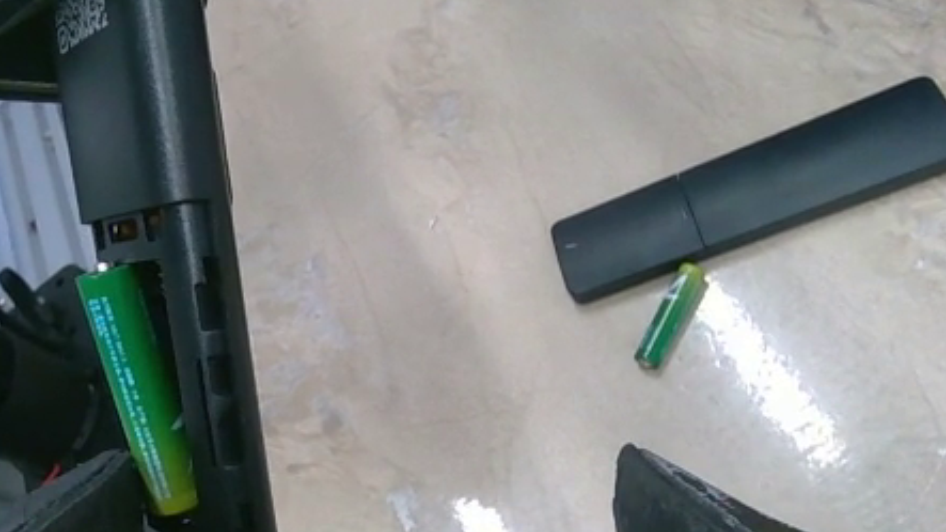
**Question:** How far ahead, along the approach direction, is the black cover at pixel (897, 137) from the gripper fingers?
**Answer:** That'd be 17.7 cm.

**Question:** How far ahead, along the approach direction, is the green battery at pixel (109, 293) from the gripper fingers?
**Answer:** That'd be 1.1 cm.

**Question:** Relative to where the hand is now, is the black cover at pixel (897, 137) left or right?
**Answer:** The black cover at pixel (897, 137)? right.

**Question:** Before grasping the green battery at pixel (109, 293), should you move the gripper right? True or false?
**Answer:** False.

